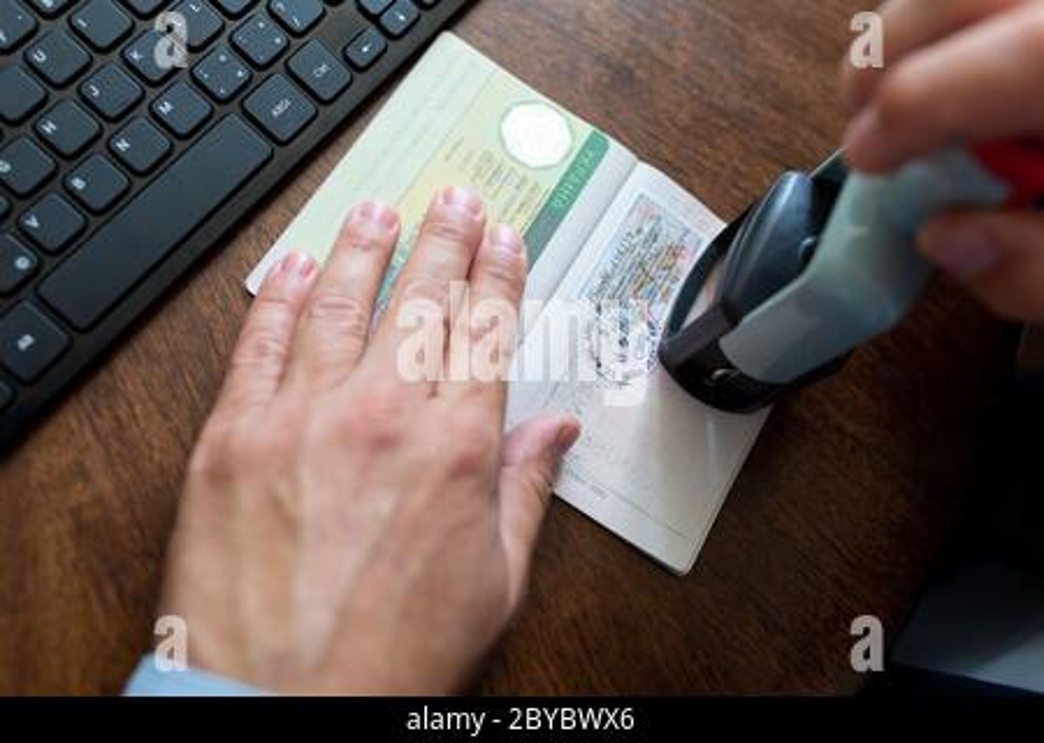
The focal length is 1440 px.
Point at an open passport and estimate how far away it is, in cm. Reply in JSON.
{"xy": [571, 268], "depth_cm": 52.5}
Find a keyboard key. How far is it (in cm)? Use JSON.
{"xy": [154, 224], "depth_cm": 48.3}
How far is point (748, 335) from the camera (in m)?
0.473
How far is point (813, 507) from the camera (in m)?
0.512
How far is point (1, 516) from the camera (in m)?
0.466
